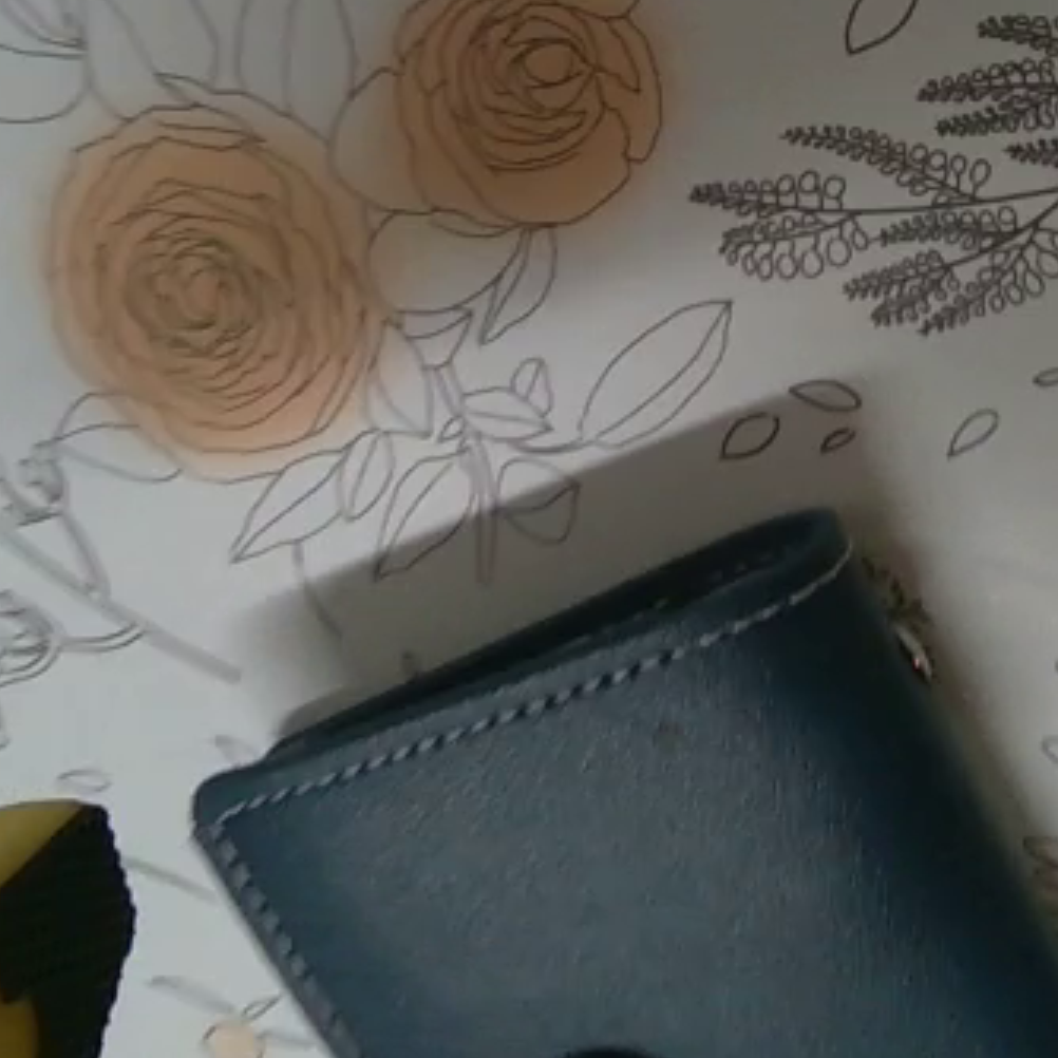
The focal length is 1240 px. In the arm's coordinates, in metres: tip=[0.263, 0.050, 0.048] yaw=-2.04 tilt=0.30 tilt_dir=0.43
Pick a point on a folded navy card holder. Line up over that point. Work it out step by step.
Folded navy card holder: pixel (673, 856)
Spot straight below the gripper: (683, 712)
Error right in the picture ≈ -0.001 m
Error up in the picture ≈ -0.016 m
Picture right, in the arm's axes = (cos(yaw), sin(yaw)) = (cos(-2.04), sin(-2.04)) = (-0.452, -0.892)
Picture up, in the arm's axes = (-sin(yaw), cos(yaw)) = (0.892, -0.452)
Move = error right × picture right + error up × picture up = -0.001 × (-0.452, -0.892) + (-0.016) × (0.892, -0.452) = (-0.014, 0.008) m
Target = tip + move = (0.263, 0.050) + (-0.014, 0.008) = (0.249, 0.058) m
Length of the move = √((-0.014)² + 0.008²) = 0.016 m
Lined up already (within 0.02 m)? 0.016 < 0.02, so yes
